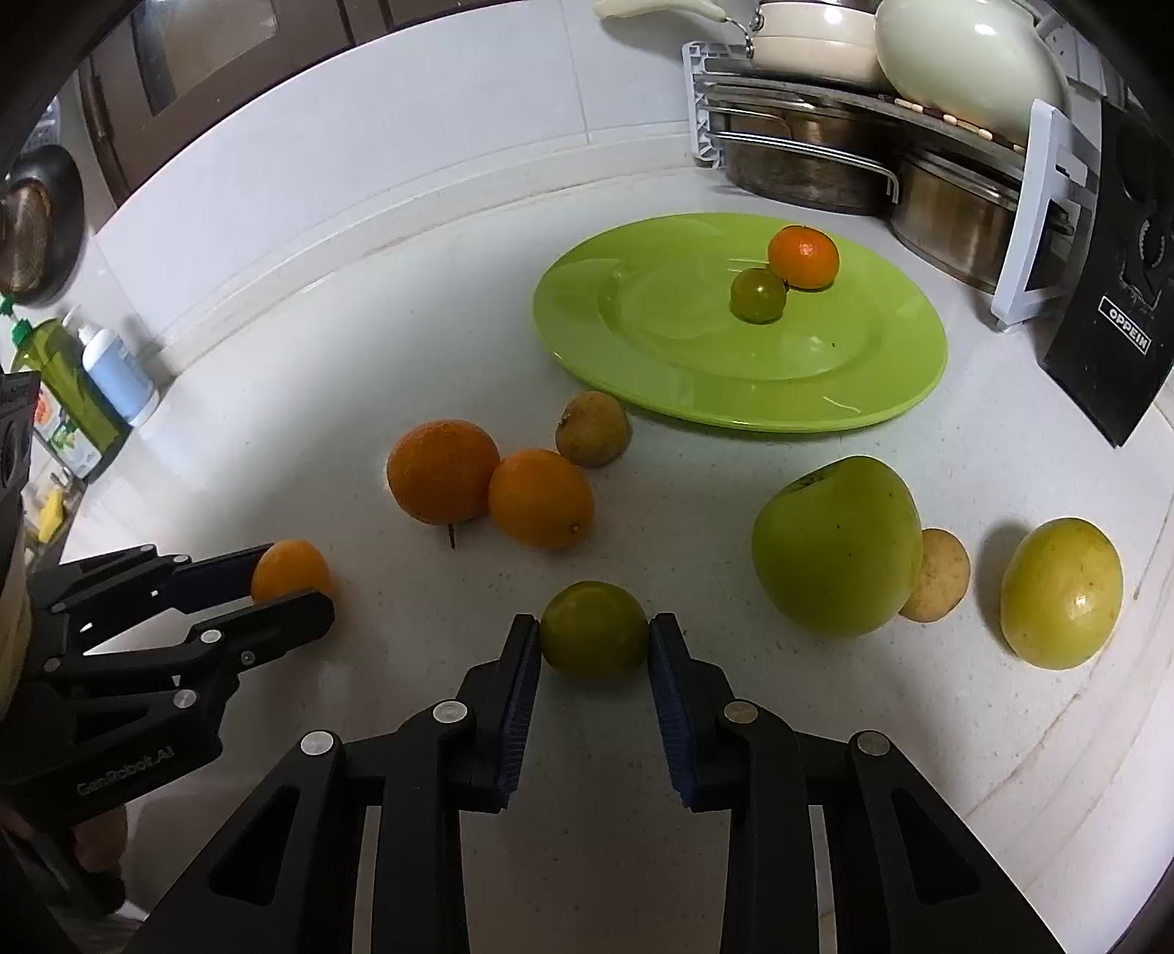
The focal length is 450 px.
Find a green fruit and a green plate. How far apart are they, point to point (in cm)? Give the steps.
Green fruit: at (596, 630), depth: about 10.9 cm
Green plate: at (581, 329), depth: about 20.4 cm
Difference across the image: about 11.4 cm
Depth difference = 20.4 - 10.9 = 9.5 cm
Straight-line distance = sqrt(difference across the image^2 + depth difference^2) = sqrt(11.4^2 + 9.5^2) = 14.8 cm
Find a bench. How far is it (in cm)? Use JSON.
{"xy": [365, 351], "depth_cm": 26.2}
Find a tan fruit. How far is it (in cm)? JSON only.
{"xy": [938, 577], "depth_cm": 10.3}
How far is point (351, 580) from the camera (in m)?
0.159
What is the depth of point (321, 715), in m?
0.128
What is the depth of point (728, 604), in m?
0.133
